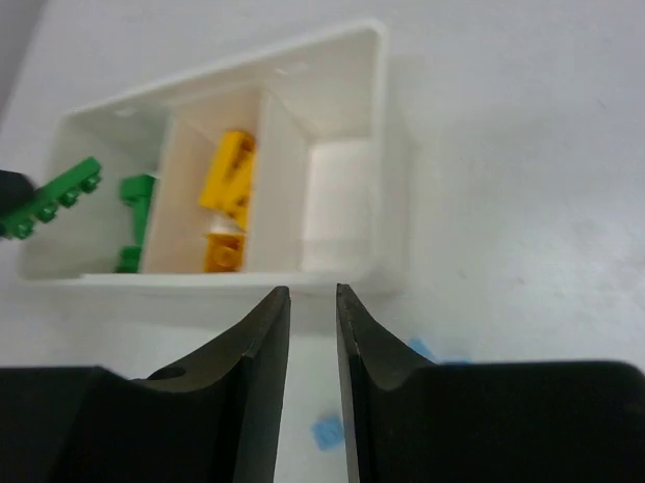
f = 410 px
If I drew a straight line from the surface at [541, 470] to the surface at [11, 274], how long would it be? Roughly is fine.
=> 576 millimeters
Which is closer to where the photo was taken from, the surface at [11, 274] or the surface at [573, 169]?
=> The surface at [573, 169]
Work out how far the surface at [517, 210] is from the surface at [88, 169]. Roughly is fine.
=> 278 millimeters
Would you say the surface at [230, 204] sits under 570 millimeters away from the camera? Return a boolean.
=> True
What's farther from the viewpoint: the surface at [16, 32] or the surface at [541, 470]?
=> The surface at [16, 32]
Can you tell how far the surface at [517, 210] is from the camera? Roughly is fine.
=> 245 millimeters
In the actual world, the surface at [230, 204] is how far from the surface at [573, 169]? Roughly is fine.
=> 222 millimeters
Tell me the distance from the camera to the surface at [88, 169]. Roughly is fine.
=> 276 millimeters
